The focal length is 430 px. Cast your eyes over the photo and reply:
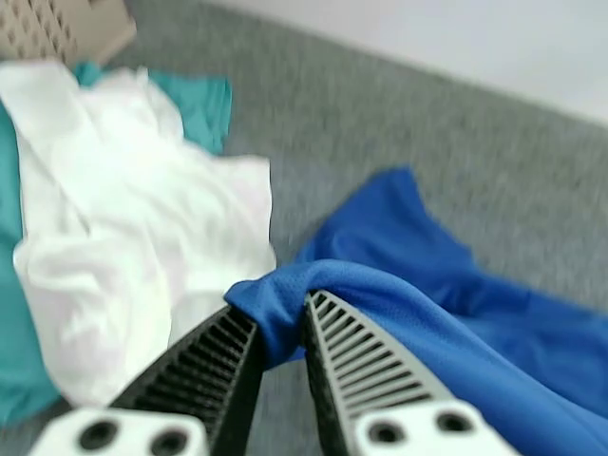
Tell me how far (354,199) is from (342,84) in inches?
5.62

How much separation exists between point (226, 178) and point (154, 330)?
0.491ft

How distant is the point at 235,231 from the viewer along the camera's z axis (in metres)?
0.378

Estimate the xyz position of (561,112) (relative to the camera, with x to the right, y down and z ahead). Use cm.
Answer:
(28.9, -12.1, 47.4)

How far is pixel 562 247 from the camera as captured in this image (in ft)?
1.319

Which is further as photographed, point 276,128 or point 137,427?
point 276,128

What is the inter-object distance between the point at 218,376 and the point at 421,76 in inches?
18.08

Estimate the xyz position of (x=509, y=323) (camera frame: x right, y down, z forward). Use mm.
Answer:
(175, 83, 358)

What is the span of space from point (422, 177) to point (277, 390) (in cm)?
23.8

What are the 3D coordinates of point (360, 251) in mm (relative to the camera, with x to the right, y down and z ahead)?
(54, 24, 372)

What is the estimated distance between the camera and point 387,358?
3.66 inches

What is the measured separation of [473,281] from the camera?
0.364 metres

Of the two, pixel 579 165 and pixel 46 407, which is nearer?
pixel 46 407

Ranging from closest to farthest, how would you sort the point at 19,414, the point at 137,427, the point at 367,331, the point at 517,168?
the point at 137,427 < the point at 367,331 < the point at 19,414 < the point at 517,168

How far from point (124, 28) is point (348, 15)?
0.818ft

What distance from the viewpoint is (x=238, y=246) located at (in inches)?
14.68

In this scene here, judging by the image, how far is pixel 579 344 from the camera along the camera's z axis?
0.358 meters

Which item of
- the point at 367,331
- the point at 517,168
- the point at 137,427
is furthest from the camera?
the point at 517,168

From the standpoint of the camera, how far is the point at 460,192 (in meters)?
0.416

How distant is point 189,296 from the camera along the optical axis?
33.5cm

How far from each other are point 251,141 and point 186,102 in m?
0.078

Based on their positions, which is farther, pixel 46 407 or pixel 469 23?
pixel 469 23

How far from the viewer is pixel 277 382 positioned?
33.3 cm
